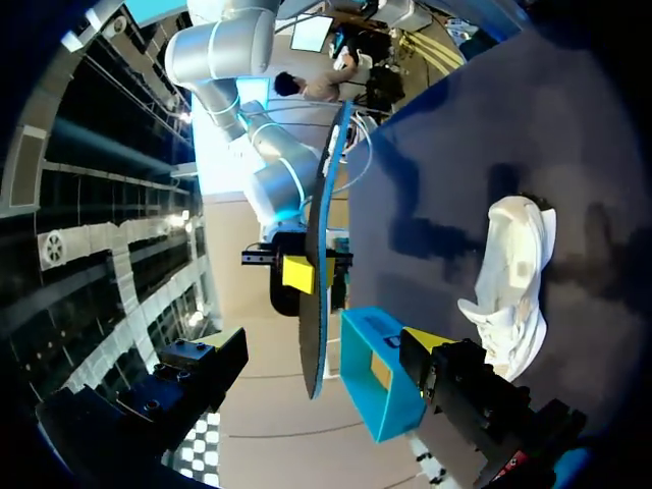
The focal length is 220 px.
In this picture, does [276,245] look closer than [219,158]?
Yes

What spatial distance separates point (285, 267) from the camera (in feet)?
0.614

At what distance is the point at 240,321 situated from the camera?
2571mm

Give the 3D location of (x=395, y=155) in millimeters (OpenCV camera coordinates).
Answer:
(215, -284, 579)

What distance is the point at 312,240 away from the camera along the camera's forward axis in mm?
167

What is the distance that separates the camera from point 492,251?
22.1 centimetres

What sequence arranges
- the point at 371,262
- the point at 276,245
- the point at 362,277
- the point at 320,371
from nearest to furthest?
the point at 320,371 < the point at 276,245 < the point at 371,262 < the point at 362,277

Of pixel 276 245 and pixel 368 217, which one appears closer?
pixel 276 245

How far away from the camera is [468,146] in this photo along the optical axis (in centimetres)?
31.7

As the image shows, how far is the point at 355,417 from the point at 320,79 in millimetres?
3133

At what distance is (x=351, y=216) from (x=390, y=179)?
36.8cm

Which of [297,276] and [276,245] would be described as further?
[276,245]

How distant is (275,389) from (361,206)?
2125mm

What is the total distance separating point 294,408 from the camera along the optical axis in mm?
1775

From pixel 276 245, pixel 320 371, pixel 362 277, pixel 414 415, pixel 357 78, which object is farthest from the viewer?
pixel 357 78

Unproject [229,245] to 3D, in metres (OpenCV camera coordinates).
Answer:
(-1.055, -0.053, 2.249)

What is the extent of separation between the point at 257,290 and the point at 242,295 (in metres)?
0.200

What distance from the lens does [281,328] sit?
102.60 inches

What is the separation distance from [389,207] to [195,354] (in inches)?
25.97

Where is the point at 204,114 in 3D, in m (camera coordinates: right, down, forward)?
(-0.978, -1.102, 1.301)

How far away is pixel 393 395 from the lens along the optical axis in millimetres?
384

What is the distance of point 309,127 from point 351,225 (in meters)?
1.473

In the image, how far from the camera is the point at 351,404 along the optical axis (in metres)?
1.848
